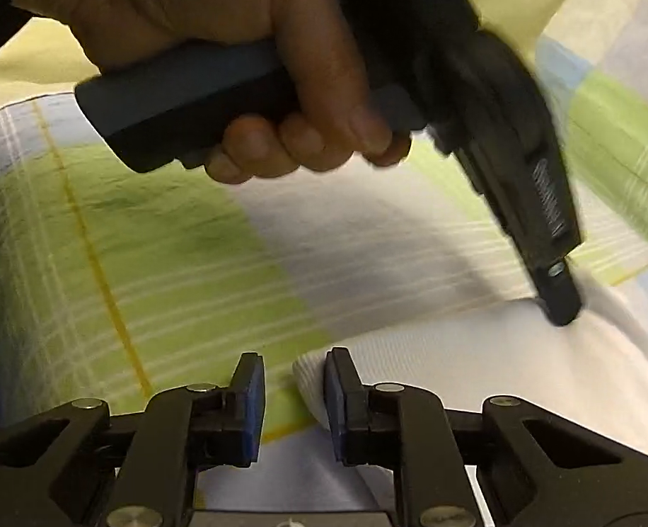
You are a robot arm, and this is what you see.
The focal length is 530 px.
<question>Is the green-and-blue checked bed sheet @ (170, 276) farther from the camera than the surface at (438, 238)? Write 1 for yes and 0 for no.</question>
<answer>0</answer>
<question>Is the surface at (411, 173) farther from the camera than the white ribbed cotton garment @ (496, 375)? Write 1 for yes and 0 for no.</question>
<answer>1</answer>
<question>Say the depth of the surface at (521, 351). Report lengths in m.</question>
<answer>0.196m</answer>
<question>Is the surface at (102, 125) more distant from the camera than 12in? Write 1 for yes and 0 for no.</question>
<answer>0</answer>
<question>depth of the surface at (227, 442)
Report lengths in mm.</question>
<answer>91mm</answer>
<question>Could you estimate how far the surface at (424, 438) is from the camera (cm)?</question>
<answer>8.2cm</answer>
